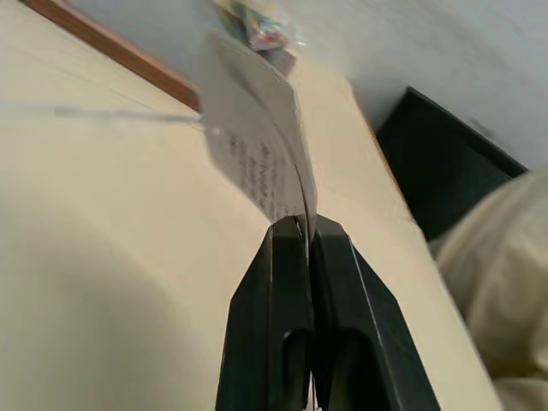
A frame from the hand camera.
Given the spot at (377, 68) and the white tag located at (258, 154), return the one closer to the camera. white tag located at (258, 154)
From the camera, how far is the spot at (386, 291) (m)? 0.066
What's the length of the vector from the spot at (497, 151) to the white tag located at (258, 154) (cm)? 94.6
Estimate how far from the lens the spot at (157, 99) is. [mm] 313
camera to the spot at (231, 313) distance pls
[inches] 2.5
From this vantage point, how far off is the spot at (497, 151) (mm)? 844
